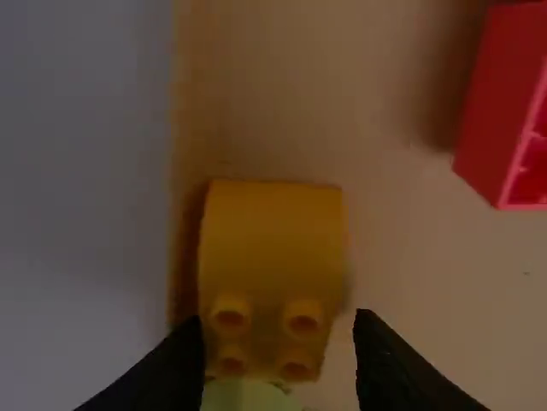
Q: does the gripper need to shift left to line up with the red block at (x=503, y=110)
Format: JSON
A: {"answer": false}
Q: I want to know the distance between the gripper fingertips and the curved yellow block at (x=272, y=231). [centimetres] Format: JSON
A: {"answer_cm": 3.4}
